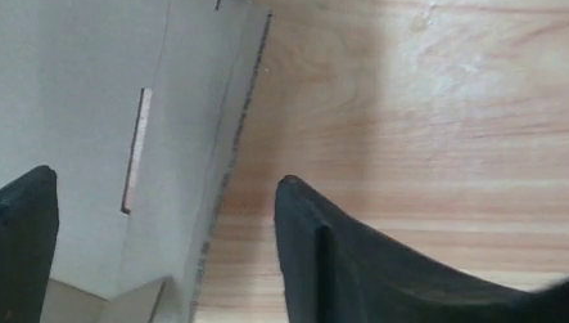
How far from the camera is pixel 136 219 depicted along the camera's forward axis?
0.211 meters

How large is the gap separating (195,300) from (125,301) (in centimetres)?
2.9

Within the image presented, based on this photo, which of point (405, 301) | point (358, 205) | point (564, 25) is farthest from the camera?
point (358, 205)

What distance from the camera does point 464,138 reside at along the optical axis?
19.0cm

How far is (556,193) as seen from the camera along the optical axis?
193 mm

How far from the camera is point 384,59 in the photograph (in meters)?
0.185

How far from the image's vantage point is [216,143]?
0.649ft

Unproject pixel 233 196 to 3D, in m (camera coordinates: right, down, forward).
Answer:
(-0.019, 0.013, 0.204)

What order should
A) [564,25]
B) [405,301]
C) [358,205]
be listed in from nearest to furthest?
[405,301] → [564,25] → [358,205]

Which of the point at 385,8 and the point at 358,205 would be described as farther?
the point at 358,205

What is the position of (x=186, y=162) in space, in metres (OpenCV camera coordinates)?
(-0.036, 0.001, 0.202)

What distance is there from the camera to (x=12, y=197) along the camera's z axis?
0.363 ft

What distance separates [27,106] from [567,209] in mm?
191

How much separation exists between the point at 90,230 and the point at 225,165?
6.4 centimetres

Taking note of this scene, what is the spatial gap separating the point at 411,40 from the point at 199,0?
71 mm

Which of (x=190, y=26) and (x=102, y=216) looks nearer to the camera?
(x=190, y=26)

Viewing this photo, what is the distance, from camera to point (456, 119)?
188 millimetres

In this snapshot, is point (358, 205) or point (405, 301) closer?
point (405, 301)

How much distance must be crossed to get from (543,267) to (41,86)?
0.187 metres

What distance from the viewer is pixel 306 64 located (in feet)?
0.615

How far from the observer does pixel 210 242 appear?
8.20 inches

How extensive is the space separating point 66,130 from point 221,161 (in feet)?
0.206

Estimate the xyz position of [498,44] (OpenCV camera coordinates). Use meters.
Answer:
(0.065, -0.036, 0.180)
